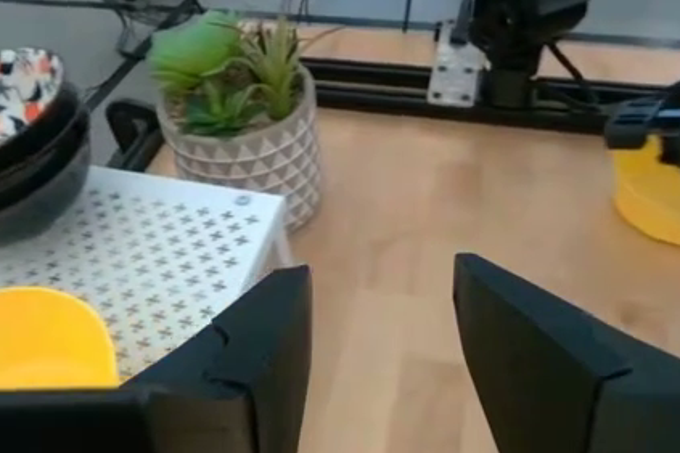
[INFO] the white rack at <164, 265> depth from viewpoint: 29.5 cm
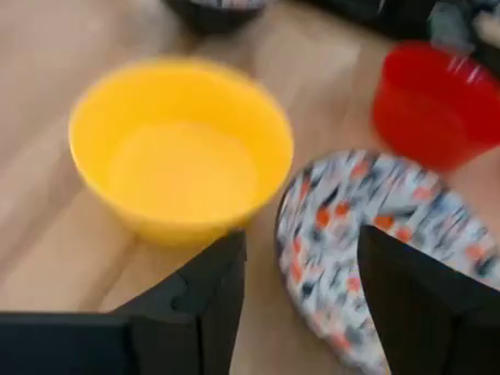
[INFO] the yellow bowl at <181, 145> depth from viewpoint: 23.8 cm
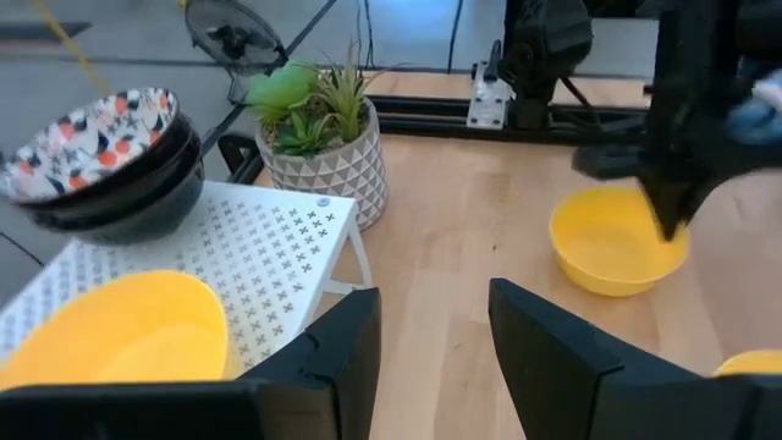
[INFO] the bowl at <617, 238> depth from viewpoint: 42.4 cm
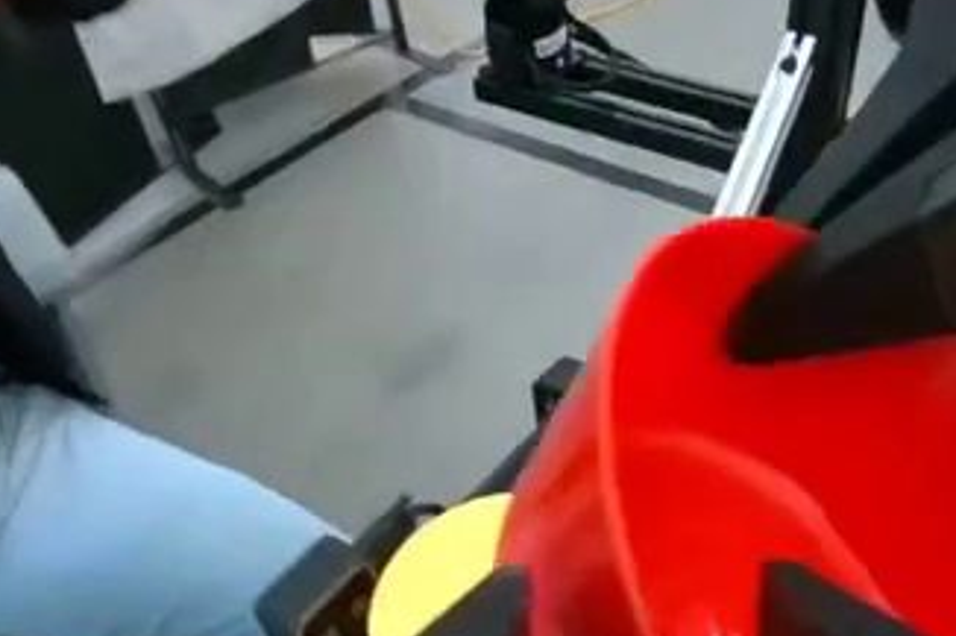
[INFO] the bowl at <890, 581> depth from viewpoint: 18.3 cm
